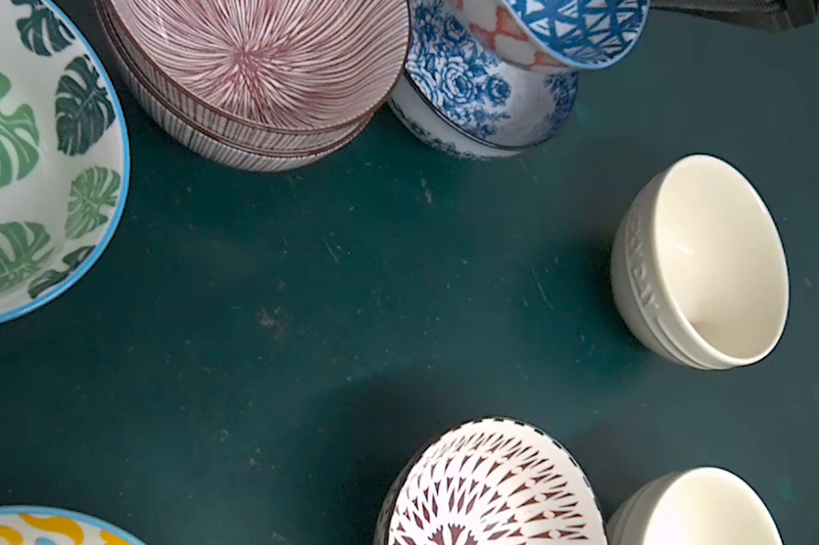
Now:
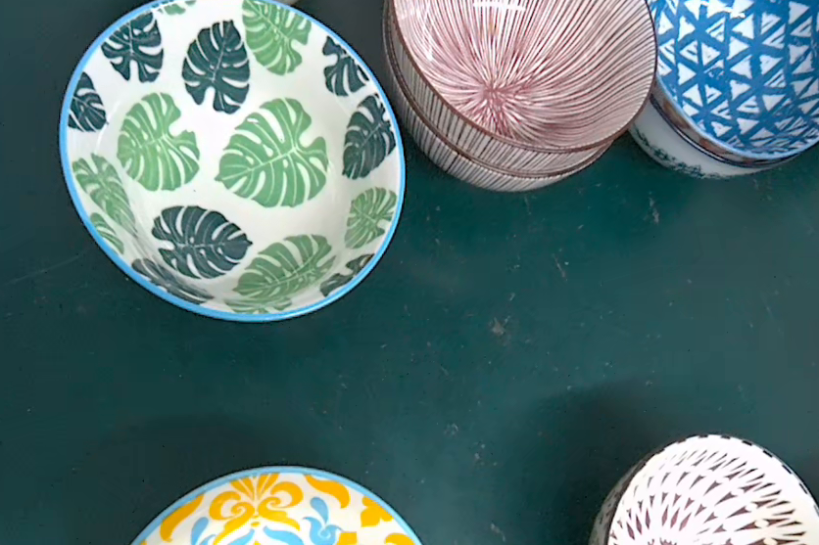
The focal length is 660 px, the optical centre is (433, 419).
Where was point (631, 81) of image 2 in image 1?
[387, 50]
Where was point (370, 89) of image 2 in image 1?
[79, 50]
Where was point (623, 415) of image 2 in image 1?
[406, 403]
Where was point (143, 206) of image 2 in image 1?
out of view
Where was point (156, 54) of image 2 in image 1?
out of view
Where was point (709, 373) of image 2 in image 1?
[488, 354]
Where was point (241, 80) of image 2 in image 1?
out of view
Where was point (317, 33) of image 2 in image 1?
out of view
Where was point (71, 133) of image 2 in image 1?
out of view
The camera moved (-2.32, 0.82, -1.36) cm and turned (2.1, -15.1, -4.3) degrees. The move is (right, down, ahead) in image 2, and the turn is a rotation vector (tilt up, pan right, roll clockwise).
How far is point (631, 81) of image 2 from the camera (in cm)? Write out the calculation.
In image 1: (387, 50)
Lens distortion: small, but non-square pixels can throw off triangulation
Depth ≈ 27.7 cm
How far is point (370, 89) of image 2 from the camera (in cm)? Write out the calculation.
In image 1: (79, 50)
Lens distortion: small, but non-square pixels can throw off triangulation
Depth ≈ 25.7 cm
